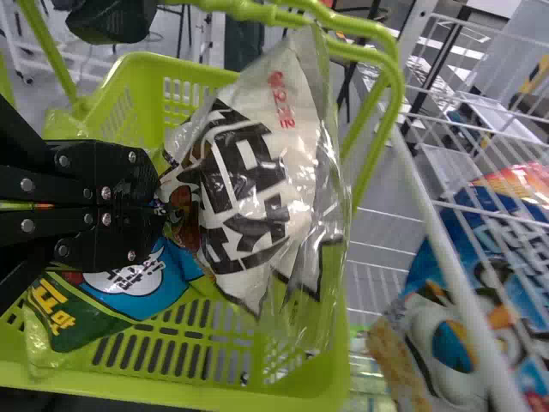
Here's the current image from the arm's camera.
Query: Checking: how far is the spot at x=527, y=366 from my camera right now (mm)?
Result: 298 millimeters
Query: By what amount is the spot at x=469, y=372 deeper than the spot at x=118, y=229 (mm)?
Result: 195 millimeters
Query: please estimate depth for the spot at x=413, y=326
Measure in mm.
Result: 397 millimeters
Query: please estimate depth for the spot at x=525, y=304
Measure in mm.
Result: 317 millimeters
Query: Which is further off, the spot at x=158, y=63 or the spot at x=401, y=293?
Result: The spot at x=401, y=293
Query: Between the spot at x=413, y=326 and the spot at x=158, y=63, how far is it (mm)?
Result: 416 millimeters
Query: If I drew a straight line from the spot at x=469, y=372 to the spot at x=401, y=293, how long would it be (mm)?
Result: 130 millimeters
